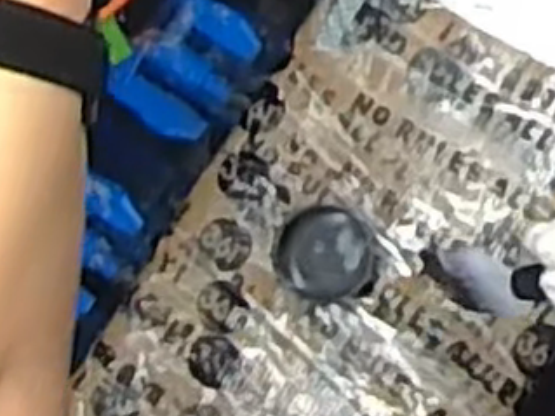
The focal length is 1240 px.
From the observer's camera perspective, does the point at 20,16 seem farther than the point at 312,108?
No

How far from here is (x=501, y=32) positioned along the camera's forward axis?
2.455ft

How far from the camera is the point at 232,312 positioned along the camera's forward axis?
781 millimetres

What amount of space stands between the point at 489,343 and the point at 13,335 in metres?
0.408

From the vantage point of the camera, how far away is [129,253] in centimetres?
84.2

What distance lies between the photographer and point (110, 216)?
83.3 cm

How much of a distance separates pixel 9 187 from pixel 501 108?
0.421 m

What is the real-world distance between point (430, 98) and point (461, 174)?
0.166 feet

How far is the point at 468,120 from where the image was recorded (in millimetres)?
746

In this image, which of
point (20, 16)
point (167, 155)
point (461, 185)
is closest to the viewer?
point (20, 16)

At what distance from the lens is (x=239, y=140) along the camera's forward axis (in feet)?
2.553

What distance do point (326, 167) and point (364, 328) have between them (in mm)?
101

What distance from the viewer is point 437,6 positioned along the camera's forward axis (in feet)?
2.466

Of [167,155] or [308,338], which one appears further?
[167,155]

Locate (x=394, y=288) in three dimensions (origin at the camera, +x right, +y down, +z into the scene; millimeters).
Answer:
(71, 49, 752)

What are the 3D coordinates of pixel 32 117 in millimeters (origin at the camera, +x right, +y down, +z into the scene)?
(-75, -28, 385)

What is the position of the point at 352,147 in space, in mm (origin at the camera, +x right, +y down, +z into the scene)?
(46, -37, 761)

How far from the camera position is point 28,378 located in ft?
1.267

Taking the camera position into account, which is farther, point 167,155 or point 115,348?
point 167,155

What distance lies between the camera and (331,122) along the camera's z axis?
30.09 inches

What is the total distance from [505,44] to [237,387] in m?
0.269

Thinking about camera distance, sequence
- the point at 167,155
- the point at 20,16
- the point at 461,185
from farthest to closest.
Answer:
the point at 167,155, the point at 461,185, the point at 20,16

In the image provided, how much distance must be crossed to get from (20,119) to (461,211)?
40.9 cm
